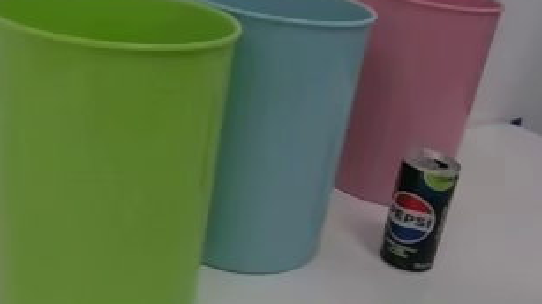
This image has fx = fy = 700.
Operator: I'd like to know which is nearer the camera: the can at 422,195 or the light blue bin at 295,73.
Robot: the light blue bin
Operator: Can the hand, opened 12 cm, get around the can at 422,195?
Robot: yep
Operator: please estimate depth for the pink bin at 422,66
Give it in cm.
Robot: 65.8 cm
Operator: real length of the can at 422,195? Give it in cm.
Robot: 10.9 cm
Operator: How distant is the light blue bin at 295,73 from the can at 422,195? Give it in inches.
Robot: 6.4 in
